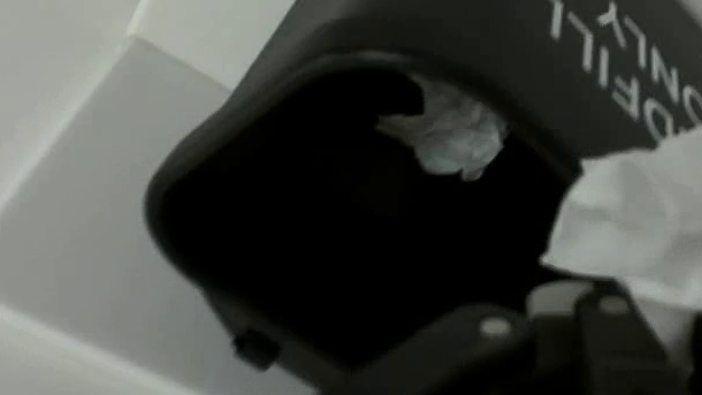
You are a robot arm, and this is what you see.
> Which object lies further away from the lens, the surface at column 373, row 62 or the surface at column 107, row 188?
surface at column 107, row 188
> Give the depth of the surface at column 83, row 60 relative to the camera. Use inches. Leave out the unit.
15.8
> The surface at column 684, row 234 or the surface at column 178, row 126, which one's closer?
surface at column 684, row 234
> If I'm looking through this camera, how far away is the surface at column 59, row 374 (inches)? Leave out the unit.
13.4
